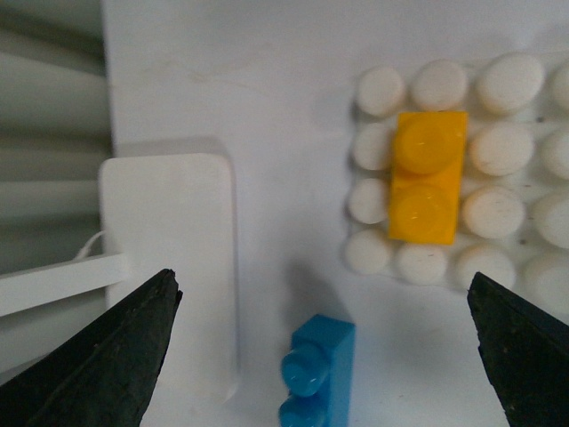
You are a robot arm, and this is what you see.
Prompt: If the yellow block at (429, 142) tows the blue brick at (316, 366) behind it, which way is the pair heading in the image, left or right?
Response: Right.

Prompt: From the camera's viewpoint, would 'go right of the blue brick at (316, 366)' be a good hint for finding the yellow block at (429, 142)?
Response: Yes.

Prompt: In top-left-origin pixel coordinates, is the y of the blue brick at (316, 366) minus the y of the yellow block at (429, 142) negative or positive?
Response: Positive.

